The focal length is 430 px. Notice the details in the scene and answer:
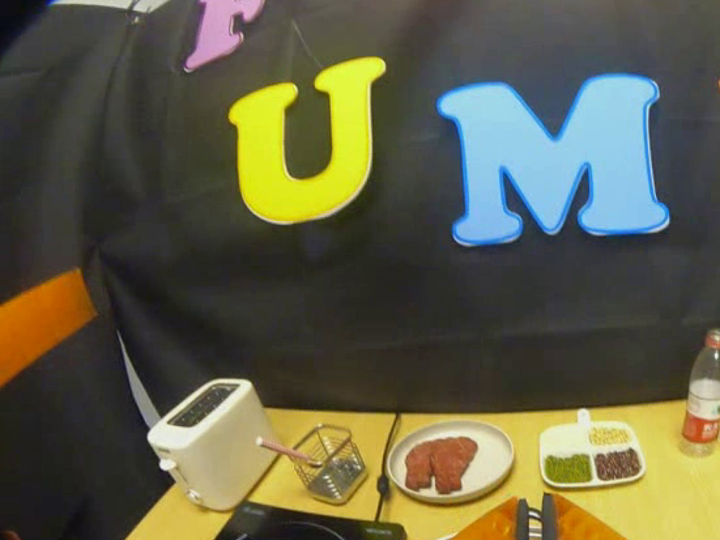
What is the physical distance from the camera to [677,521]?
1.038ft

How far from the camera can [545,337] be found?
0.64 meters

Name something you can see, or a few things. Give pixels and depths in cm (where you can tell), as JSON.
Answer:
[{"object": "white toaster", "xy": [211, 442], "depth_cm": 59.0}, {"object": "water bottle", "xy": [708, 394]}, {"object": "small wire basket", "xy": [328, 462]}]

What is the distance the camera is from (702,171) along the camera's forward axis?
0.48 meters

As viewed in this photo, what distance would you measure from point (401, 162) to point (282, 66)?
1.126 feet

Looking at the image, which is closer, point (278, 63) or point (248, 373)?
point (278, 63)

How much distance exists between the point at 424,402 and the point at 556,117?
2.046 ft

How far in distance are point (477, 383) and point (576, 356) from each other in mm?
191

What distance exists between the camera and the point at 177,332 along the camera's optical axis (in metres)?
0.91

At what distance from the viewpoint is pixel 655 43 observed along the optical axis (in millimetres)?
476

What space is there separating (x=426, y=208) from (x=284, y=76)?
1.344ft

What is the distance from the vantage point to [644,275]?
55.0 cm

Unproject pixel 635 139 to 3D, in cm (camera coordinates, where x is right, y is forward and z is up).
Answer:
(40.0, 52.3, 25.3)

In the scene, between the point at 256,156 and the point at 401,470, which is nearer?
the point at 401,470

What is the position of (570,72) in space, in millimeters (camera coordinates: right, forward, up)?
(293, 547, 377)

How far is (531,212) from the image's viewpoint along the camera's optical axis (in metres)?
0.61

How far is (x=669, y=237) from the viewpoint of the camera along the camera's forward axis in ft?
1.71

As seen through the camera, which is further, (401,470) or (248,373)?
(248,373)
